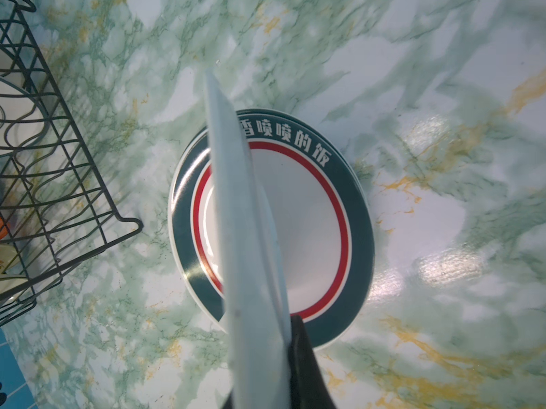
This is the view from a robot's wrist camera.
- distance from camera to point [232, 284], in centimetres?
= 6.6
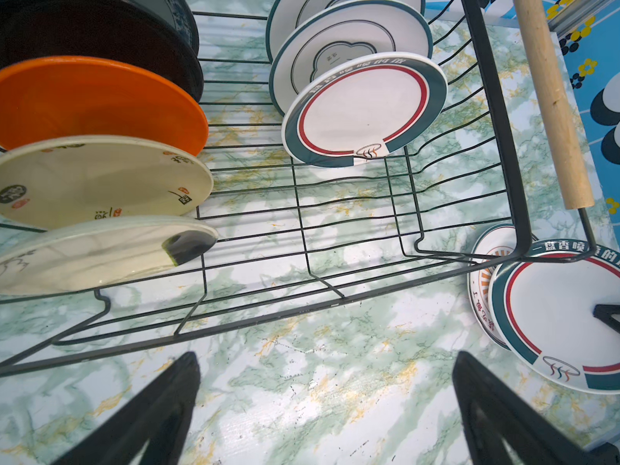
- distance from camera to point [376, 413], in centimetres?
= 34.2
